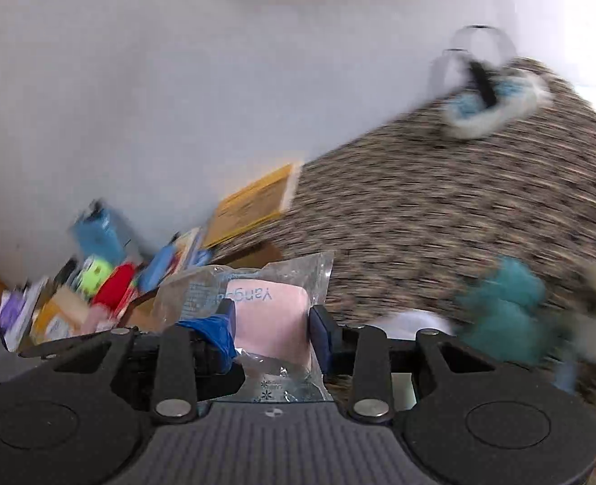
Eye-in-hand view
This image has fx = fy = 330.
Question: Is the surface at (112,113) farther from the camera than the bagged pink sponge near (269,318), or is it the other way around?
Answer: the surface at (112,113)

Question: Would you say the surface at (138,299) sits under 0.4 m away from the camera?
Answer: nope

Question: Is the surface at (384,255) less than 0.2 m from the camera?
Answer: nope

